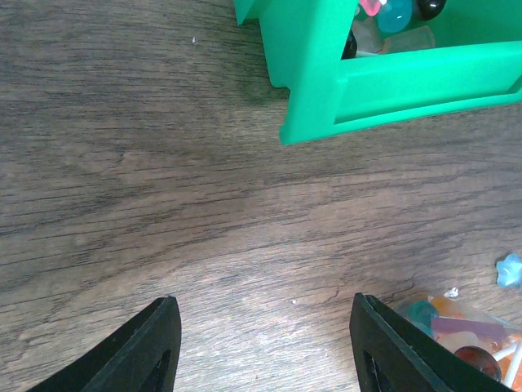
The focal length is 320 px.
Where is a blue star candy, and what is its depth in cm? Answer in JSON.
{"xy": [510, 267], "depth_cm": 18.7}
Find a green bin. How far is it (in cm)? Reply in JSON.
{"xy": [471, 71], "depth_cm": 11.7}
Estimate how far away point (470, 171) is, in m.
0.17
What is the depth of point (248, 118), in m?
0.13
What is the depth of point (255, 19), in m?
0.13
